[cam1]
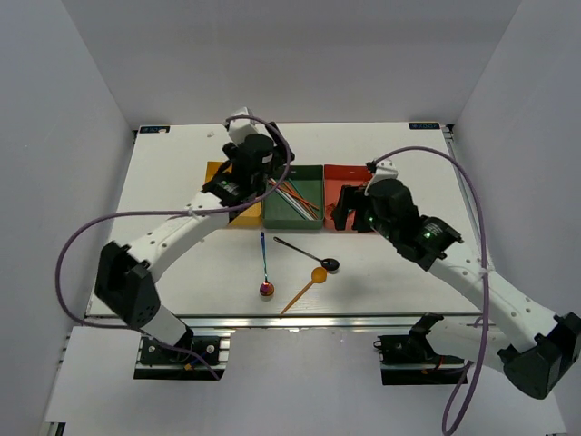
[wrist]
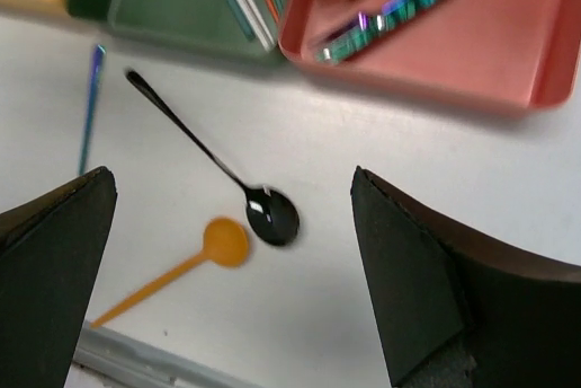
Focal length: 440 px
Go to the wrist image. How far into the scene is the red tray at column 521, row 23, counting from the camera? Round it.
13 in

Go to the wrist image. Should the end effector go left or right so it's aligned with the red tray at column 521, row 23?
right

